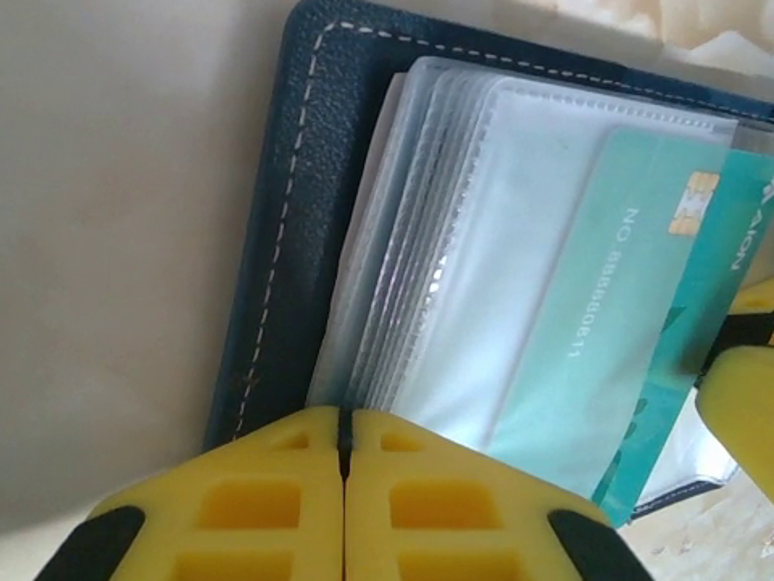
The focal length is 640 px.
> How far should you strafe to line up with the teal-green card seen at (x=642, y=302)?
Approximately 5.0 cm right.
> Give me the side offset to the open slate-blue card holder seen at (x=302, y=221), measured from the fingertips.
Close to 0.6 cm left.
> How far does the hand need to go straight ahead to be even with the teal-green card seen at (x=642, y=302)?
Roughly 2.1 cm.
> If I want the jaws centered on the open slate-blue card holder seen at (x=302, y=221) vertically in the wrist view, how far up or down do I go?
Around 3.5 cm up, I think.
